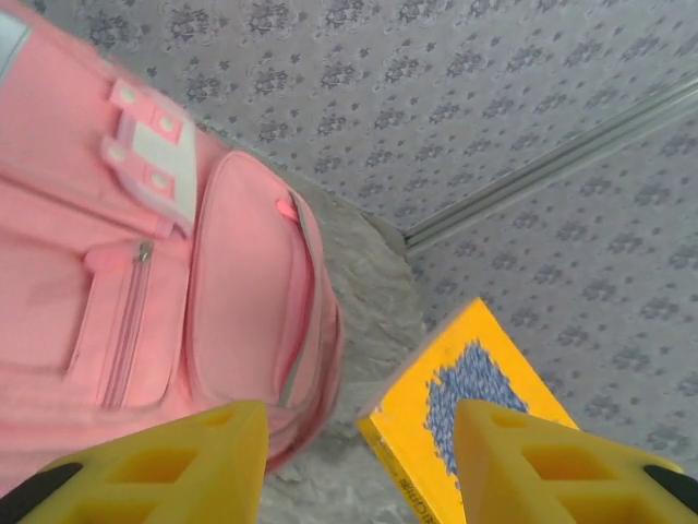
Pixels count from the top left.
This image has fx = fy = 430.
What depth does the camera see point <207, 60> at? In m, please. 0.512 m
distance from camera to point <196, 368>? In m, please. 0.286 m
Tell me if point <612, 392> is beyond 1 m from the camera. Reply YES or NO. NO
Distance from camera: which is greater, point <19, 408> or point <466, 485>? point <19, 408>
